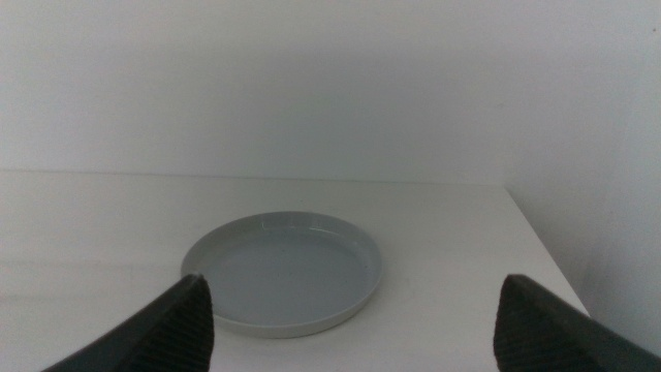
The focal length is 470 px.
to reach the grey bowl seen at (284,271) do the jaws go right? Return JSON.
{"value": false}
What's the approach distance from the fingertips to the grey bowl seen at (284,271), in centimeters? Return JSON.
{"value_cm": 29.5}
